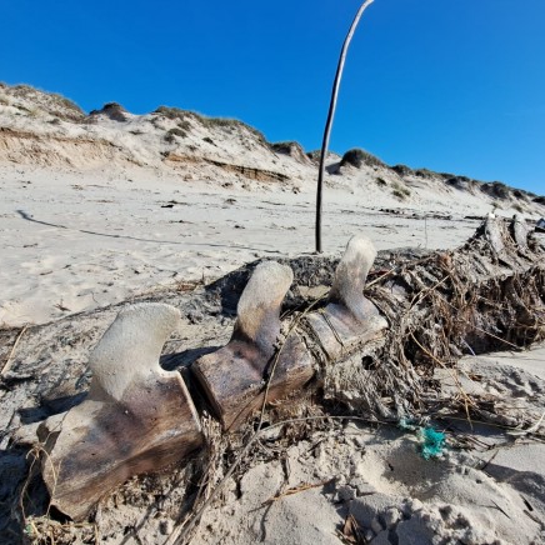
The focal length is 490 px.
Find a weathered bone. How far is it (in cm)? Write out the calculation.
Position in the image: (123, 414)
Opposite edges: (73, 516), (175, 309)
Size in the image = √((175 − 73)² + (516 − 309)²) = 231 px
True size ≈ 38.0 cm
Distance from the camera = focal length × true size ÷ size in the image = 490 × 38.0 ÷ 231 = 80.6 cm
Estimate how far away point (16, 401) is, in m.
1.060
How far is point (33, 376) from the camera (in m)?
1.115
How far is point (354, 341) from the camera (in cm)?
110.6
